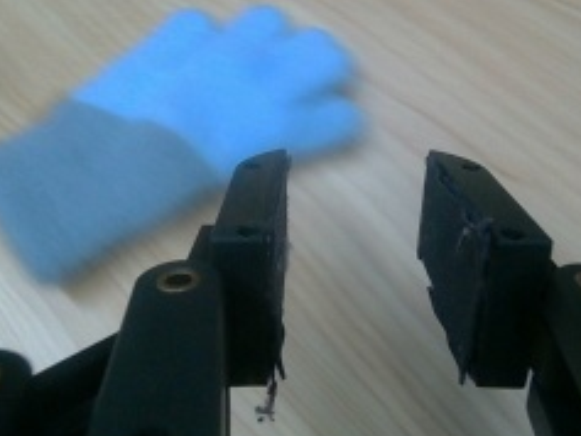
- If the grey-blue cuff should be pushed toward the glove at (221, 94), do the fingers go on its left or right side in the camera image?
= left
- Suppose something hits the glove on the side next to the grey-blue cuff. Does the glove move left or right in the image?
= right
